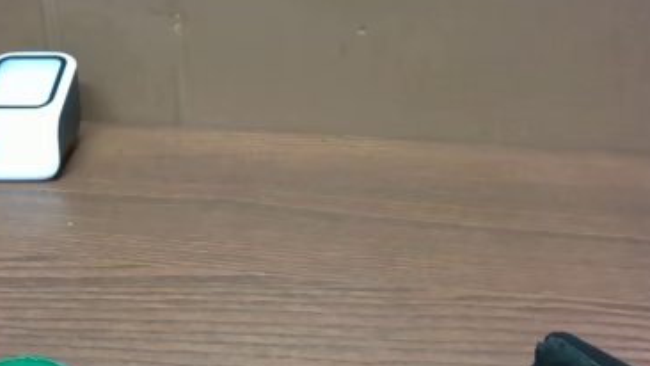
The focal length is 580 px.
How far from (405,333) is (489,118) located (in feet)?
1.049

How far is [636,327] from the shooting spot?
395mm

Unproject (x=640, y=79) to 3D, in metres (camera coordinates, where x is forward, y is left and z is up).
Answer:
(0.597, -0.307, 0.103)

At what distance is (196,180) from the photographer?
20.88 inches

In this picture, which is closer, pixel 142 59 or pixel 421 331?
pixel 421 331

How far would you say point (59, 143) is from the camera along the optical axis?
498 millimetres

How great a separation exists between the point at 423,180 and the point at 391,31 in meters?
0.153

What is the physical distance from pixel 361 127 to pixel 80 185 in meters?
0.296

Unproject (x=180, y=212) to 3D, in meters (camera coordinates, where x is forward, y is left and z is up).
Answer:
(0.478, 0.123, -0.025)

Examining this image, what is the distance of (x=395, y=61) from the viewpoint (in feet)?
1.952

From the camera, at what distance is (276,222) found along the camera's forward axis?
0.475 metres

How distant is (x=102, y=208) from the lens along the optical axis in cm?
47.5

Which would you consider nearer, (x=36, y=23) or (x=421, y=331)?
(x=421, y=331)

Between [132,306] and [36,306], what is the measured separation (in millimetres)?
64

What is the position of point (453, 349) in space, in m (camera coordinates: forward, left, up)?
(0.366, -0.077, -0.101)

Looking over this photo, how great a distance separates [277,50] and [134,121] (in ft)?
0.614

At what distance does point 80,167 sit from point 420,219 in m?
0.321

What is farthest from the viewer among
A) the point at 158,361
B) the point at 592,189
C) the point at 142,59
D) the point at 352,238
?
the point at 142,59

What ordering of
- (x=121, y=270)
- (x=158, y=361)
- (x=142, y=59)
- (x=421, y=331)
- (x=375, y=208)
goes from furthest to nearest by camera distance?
(x=142, y=59) > (x=375, y=208) > (x=121, y=270) > (x=421, y=331) > (x=158, y=361)

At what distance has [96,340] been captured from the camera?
0.345 m

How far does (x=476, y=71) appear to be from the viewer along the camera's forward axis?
59.8 centimetres

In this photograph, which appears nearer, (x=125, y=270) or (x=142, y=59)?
(x=125, y=270)

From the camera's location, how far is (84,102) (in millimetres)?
626
